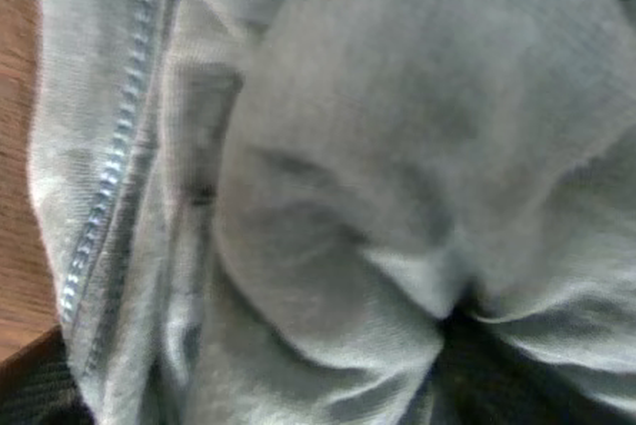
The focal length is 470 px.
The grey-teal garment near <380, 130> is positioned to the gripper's right.
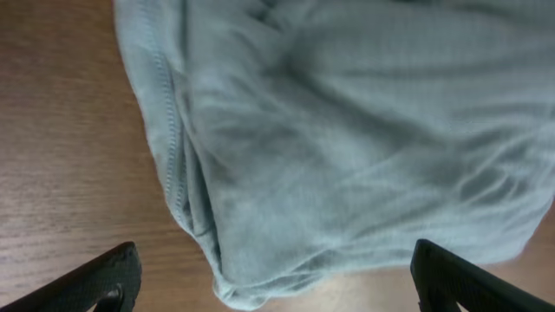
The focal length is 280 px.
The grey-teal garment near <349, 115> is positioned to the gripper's right.
